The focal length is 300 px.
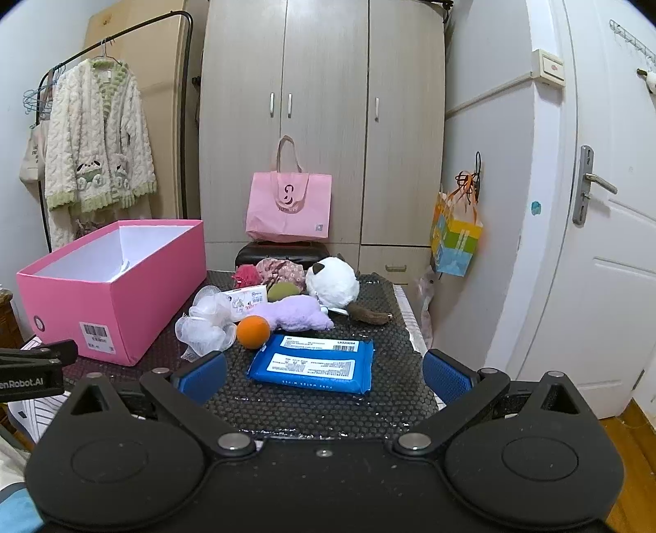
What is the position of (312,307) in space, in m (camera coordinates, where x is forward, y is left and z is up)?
(0.389, 0.014, -0.027)

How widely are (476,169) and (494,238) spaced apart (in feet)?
0.947

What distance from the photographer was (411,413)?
27.4 centimetres

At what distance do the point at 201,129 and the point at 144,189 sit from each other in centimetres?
35.9

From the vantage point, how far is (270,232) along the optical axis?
1126 mm

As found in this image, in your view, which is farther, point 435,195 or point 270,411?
point 435,195

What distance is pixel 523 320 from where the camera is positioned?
743mm

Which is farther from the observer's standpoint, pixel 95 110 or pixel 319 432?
pixel 95 110

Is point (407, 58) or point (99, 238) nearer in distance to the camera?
point (99, 238)

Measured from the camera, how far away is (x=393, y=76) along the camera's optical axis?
1.034m

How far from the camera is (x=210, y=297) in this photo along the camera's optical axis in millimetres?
354

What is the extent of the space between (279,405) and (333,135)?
112.3 cm

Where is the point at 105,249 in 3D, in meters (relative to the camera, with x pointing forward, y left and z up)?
(0.477, 0.419, 0.070)

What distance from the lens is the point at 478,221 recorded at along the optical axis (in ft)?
2.898

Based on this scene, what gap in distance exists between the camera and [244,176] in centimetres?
118.2

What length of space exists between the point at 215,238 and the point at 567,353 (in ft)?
4.751

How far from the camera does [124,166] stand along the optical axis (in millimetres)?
1033
